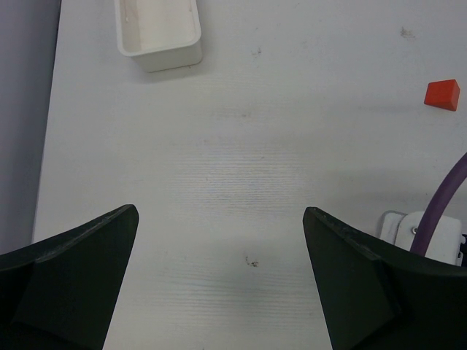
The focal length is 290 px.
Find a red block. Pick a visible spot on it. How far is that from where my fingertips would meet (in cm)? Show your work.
Where the fingertips would meet: pixel (220, 212), depth ≈ 14.9 cm
Red block: pixel (443, 92), depth ≈ 34.2 cm
Forward = object depth − fingertip depth = 34.2 − 14.9 = 19.3 cm
Right of the fingertips ≈ 26.3 cm
Down from the fingertips ≈ -12.3 cm
Straight-line distance = √(forward² + right² + down²) = √(19.3² + 26.3² + (-12.3)²) = 34.9 cm
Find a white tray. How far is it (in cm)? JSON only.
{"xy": [157, 30], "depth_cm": 39.0}
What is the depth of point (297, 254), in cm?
33.7
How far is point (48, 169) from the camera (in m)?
0.38
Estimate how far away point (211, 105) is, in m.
0.37
